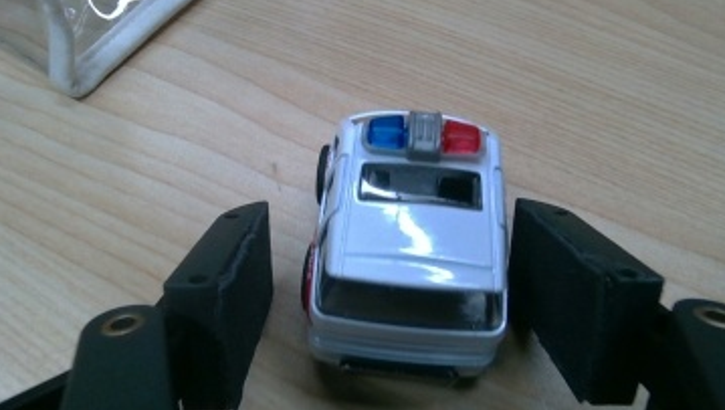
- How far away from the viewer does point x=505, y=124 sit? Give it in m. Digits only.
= 0.136
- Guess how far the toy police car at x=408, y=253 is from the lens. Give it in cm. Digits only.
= 7.5
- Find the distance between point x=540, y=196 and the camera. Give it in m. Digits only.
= 0.123
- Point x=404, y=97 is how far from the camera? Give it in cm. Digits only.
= 14.1
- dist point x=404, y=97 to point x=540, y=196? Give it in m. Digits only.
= 0.051
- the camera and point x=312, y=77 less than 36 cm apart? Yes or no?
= Yes.
